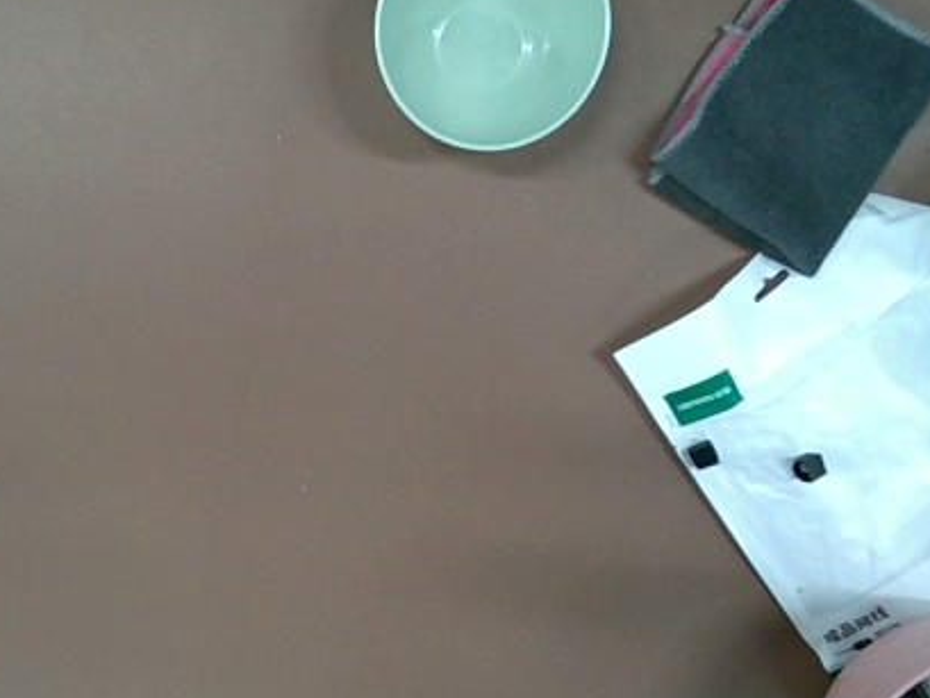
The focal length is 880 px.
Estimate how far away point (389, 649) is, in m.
0.589
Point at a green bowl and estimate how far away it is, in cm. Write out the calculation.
Location: (492, 30)
Opposite edges: (376, 26), (610, 26)
Apparent size = 610 - 376 = 234 px
True size ≈ 12.0 cm
Distance from the camera = focal length × true size / apparent size = 880 × 12.0 / 234 = 45.1 cm
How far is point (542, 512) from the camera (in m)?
0.563
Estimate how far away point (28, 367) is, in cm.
55.2
